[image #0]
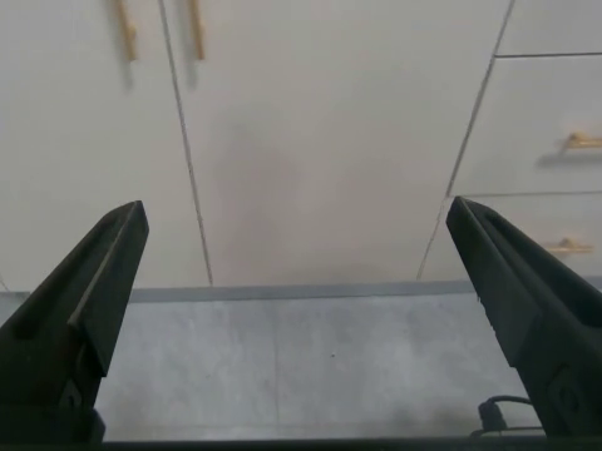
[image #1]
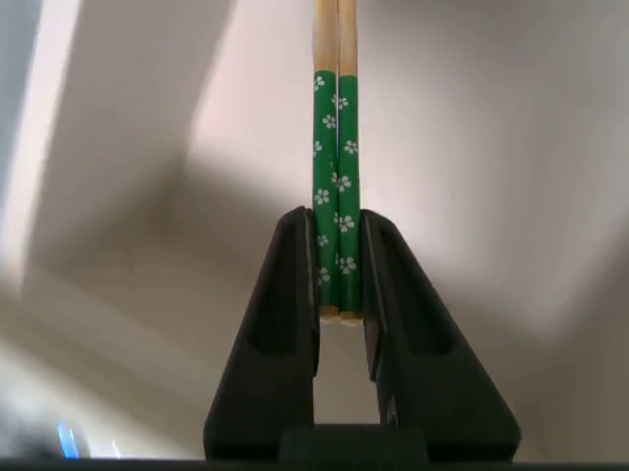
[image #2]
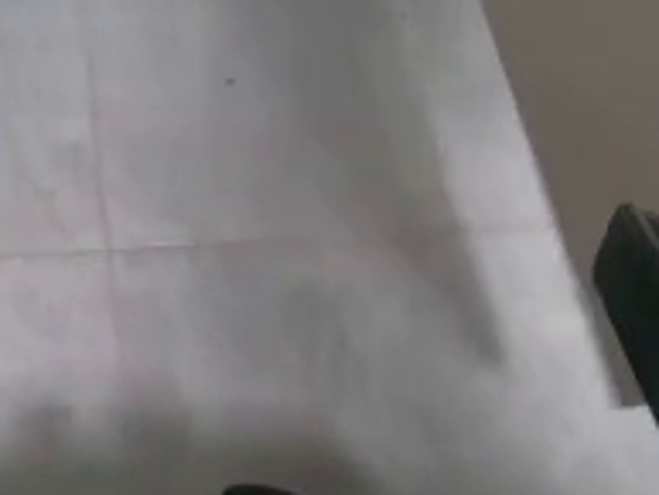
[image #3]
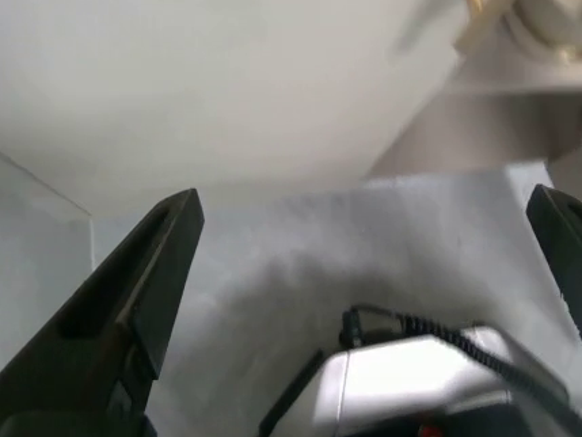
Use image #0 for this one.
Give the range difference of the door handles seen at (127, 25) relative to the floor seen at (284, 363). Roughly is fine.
-34 centimetres.
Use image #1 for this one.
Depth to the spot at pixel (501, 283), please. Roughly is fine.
32 centimetres.
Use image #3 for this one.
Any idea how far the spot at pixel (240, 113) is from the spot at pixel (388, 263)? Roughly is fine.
52 centimetres.
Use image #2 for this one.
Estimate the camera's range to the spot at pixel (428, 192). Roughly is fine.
92 centimetres.
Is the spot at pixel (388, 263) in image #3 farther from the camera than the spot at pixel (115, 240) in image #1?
Yes.
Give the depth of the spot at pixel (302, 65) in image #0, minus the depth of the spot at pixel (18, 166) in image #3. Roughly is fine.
10 centimetres.
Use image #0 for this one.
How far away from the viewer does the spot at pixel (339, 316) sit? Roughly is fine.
87 centimetres.
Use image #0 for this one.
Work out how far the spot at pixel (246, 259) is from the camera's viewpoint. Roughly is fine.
74 centimetres.
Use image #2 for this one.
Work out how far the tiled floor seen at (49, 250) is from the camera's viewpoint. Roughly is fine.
79 centimetres.
